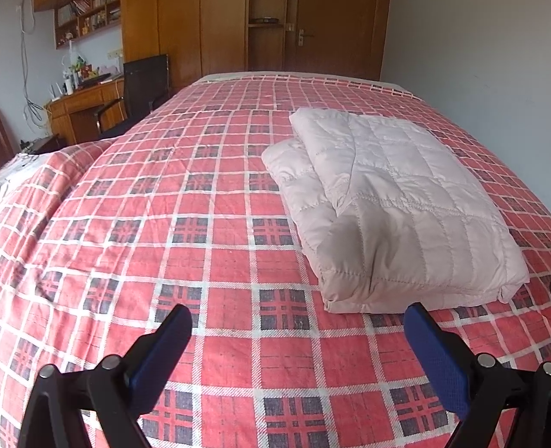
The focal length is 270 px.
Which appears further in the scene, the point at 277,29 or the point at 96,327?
the point at 277,29

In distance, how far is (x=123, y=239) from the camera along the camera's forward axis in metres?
0.295

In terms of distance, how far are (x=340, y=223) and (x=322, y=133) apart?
0.137 metres

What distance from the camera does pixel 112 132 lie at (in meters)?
1.676

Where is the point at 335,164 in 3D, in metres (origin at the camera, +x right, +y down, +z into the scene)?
(0.055, -0.056, 0.240)

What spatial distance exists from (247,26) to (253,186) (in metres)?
2.038

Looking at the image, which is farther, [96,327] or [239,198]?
[239,198]

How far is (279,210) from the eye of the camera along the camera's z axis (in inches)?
13.17

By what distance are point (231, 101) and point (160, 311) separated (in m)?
0.652

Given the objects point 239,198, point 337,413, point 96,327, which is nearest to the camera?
point 337,413

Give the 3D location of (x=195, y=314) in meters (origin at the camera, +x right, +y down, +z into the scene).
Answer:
(-0.073, 0.080, 0.223)

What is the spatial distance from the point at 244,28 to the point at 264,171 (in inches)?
78.65

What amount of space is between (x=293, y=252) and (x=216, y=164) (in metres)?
0.228

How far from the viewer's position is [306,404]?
162 mm

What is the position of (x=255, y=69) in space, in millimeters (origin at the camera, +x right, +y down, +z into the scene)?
(-216, -1446, 2184)

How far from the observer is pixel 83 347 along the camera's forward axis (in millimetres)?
184

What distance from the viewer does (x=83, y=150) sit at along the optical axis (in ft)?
1.582

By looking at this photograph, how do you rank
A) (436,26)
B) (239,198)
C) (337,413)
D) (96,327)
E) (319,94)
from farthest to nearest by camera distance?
(436,26) → (319,94) → (239,198) → (96,327) → (337,413)

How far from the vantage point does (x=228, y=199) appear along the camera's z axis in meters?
0.354

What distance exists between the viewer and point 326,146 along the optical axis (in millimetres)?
260

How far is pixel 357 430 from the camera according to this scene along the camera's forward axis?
0.142 meters

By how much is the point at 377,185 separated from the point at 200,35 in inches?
89.07
